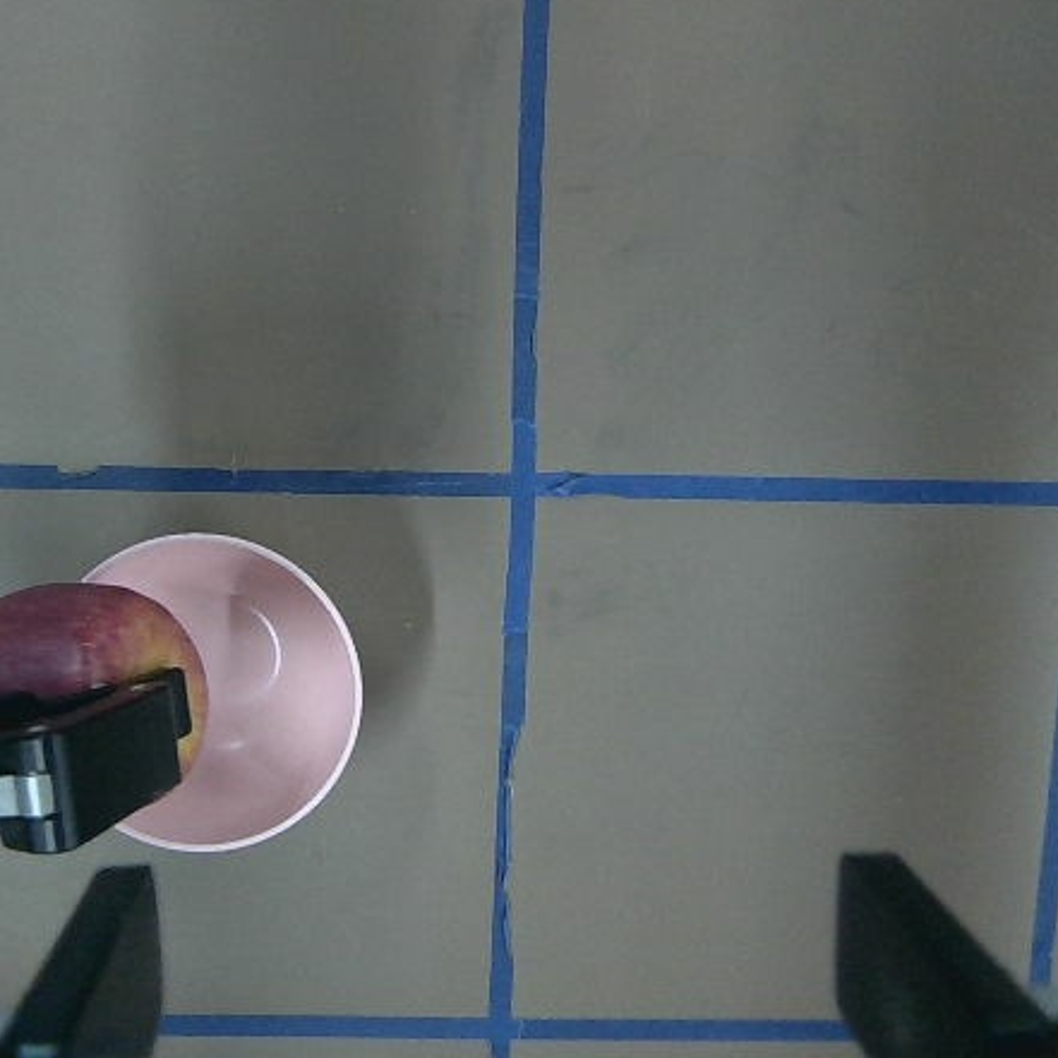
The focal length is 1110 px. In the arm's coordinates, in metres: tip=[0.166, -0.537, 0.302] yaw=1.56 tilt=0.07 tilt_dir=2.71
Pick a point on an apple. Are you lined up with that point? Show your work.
Apple: at (53, 639)
Where the gripper would land: (424, 593)
Error right in the picture ≈ -0.112 m
Error up in the picture ≈ 0.008 m (measured in the arm's xy plane; from this camera angle, the point appears below the landing spot)
Picture right, in the arm's axes = (cos(yaw), sin(yaw)) = (cos(1.56), sin(1.56)) = (0.011, 1.000)
Picture up, in the arm's axes = (-sin(yaw), cos(yaw)) = (-1.000, 0.011)
Move = error right * picture right + error up * picture up = -0.112 * (0.011, 1.000) + 0.008 * (-1.000, 0.011) = (-0.009, -0.112) m
Goal = tip + move = (0.166, -0.537) + (-0.009, -0.112) = (0.157, -0.649) m
Length of the move = sqrt((-0.009)^2 + (-0.112)^2) = 0.112 m
Lined up (within 0.02 m)? 0.112 >= 0.02, so no
